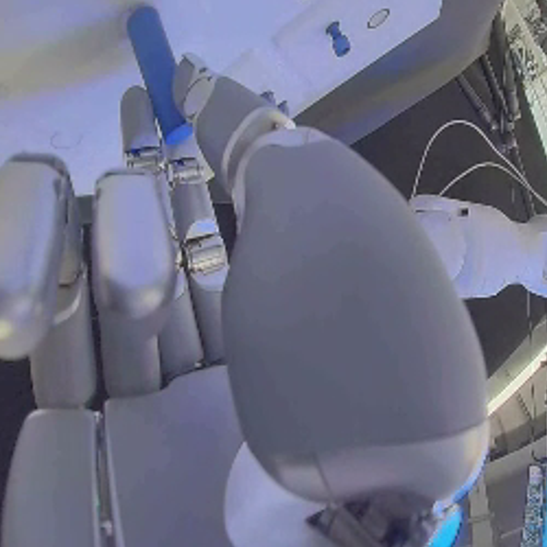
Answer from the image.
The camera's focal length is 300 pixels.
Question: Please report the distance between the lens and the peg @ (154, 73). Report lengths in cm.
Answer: 11.1

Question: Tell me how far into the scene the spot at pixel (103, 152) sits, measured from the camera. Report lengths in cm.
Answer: 21.2

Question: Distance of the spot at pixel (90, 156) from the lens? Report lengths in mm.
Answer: 208

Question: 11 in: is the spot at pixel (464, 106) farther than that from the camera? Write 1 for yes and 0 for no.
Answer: 1

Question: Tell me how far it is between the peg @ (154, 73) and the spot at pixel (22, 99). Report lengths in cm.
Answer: 8.8

